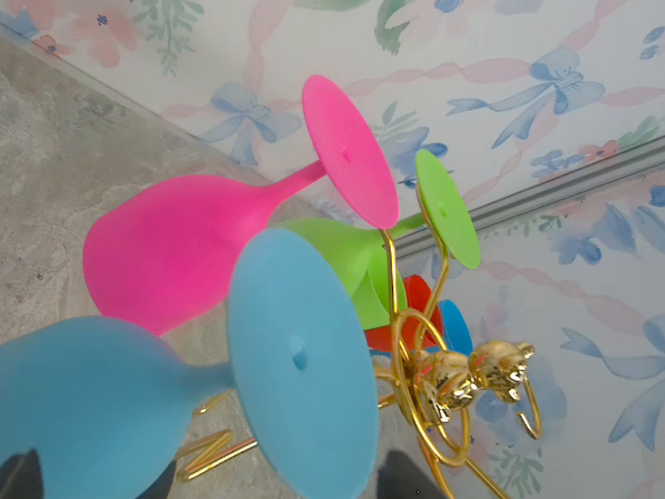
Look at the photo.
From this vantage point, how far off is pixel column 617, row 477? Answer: Approximately 840 mm.
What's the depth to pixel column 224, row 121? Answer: Approximately 654 mm.
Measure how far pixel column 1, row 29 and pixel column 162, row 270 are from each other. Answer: Approximately 356 mm.
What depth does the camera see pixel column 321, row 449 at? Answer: Approximately 147 mm.
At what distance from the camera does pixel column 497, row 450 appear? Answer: Approximately 924 mm.
